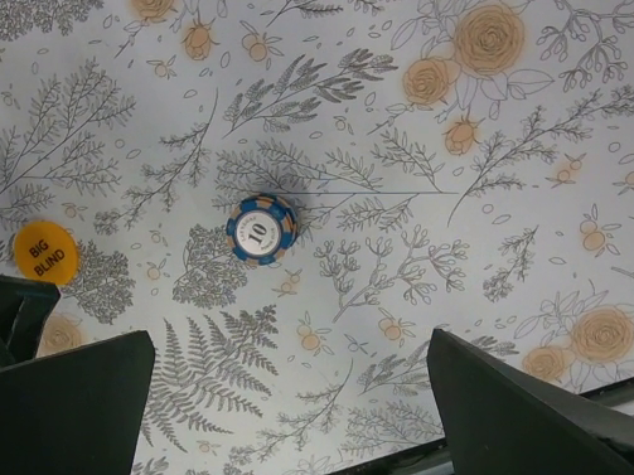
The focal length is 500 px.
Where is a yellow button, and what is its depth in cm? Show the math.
Position in the image: (47, 253)
Edges: (14, 243), (78, 260)
Apparent size = sqrt((78 - 14)^2 + (260 - 243)^2) = 66 px
Physical size: about 5.0 cm
Depth = focal length * physical size / apparent size = 500 * 5.0 / 66 = 37.9 cm
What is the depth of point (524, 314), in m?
0.328
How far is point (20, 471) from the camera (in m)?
0.091
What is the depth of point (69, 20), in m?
0.313
